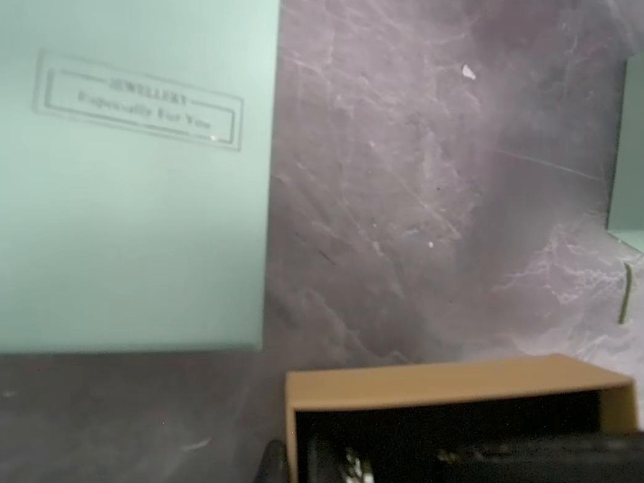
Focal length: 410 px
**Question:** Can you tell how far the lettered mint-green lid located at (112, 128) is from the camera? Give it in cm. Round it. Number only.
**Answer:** 7

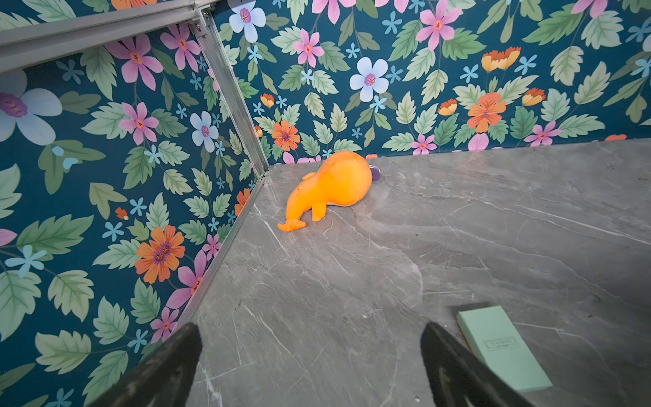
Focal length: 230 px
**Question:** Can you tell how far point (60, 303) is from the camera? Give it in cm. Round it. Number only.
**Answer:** 30

